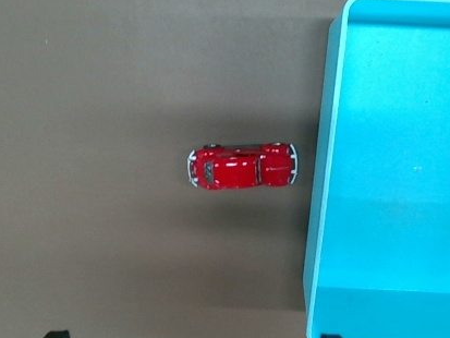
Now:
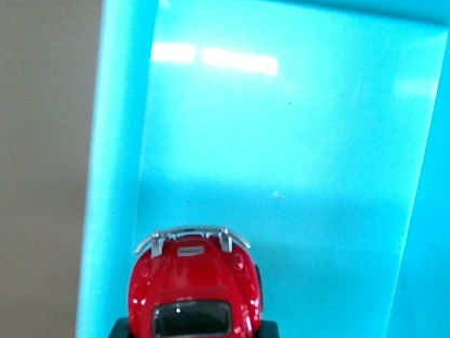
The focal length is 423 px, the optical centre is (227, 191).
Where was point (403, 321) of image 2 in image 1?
out of view
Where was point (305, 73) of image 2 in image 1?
[440, 79]
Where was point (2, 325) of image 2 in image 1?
[224, 268]
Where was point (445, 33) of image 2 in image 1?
out of view
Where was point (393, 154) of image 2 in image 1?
out of view
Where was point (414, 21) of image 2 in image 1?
out of view
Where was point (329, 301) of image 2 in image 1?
out of view
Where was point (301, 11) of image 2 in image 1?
[438, 34]
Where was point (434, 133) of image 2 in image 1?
out of view
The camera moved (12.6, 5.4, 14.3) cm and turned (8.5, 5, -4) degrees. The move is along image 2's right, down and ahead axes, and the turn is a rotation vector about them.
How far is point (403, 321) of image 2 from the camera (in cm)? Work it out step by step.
Match in image 1: out of view, so can't triangulate
Depth by eye ≈ 32.9 cm
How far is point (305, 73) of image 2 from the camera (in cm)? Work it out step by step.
Match in image 1: (440, 79)
Lens distortion: small
Without the rotation = (440, 79) rotated by (-8.5, -5, 4) degrees = (396, 160)
Parallax in x = 396 - 305 = 91 px
Pixels from centre = 396 - 227 = 169 px
Depth = (focal length · move right - pixels from centre · move ahead) / parallax = (423 · 12.6 - 169 · 14.3) / 91 = (5329.8 - 2416.7) / 91 = 2913.1 / 91 = 32.0 cm
